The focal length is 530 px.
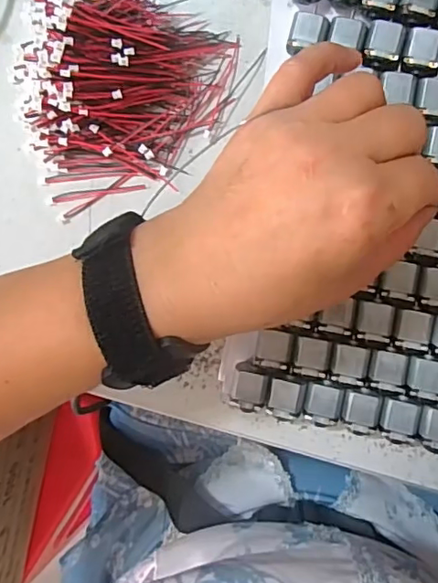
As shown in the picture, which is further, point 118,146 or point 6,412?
point 118,146

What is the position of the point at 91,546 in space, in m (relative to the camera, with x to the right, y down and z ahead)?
(-0.098, 0.197, 0.464)

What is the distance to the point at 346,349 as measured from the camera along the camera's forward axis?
27.5 centimetres

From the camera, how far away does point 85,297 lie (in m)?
0.20

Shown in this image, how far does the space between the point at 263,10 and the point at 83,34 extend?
0.10 m

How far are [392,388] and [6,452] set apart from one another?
441 mm

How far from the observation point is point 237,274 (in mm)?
191

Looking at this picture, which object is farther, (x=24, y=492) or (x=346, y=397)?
(x=24, y=492)

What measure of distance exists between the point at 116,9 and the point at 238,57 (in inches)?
2.68

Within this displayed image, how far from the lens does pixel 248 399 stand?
289 mm

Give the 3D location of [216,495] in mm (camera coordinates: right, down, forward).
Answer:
(0, 145, 413)

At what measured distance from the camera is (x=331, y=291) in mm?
198

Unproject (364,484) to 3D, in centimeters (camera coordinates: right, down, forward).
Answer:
(10.5, 13.6, 39.8)

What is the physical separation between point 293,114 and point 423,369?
5.98 inches

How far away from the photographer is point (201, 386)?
0.31 m

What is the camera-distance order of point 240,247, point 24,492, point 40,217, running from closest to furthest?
point 240,247, point 40,217, point 24,492

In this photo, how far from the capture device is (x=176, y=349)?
0.20 meters

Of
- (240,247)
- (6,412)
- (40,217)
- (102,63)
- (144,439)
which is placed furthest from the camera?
(144,439)

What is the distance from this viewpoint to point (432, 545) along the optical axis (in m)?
0.39

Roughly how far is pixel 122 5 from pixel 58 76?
0.05 m

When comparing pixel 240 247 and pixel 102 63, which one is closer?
pixel 240 247

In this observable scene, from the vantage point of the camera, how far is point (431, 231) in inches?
10.15

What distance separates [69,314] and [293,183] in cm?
9.6
